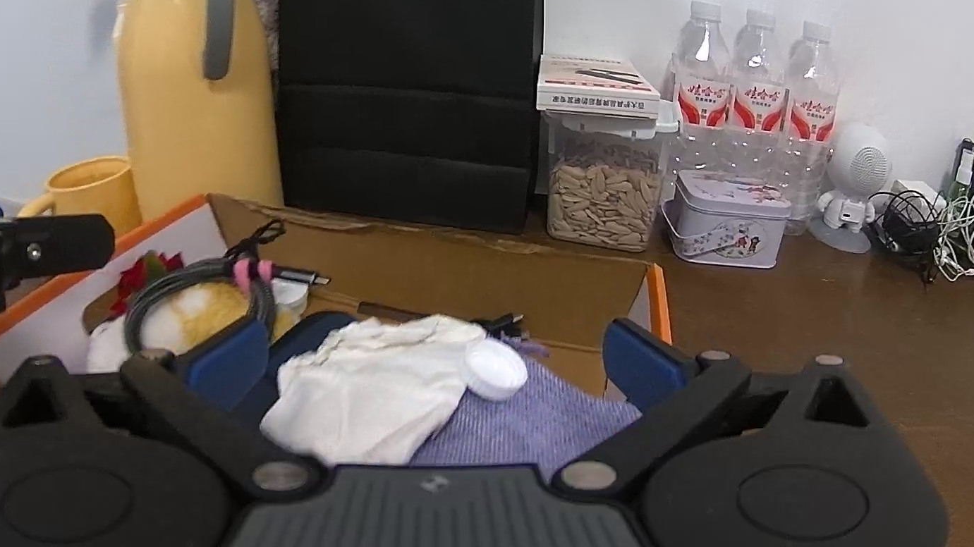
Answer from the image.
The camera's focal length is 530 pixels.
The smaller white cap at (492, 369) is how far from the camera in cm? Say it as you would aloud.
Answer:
Twenty-one centimetres.
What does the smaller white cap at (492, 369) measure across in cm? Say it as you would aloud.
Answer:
Three centimetres.
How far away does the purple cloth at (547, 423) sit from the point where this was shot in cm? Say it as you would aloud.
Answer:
Twenty centimetres.
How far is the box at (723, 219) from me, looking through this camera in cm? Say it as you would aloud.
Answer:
Forty-one centimetres.
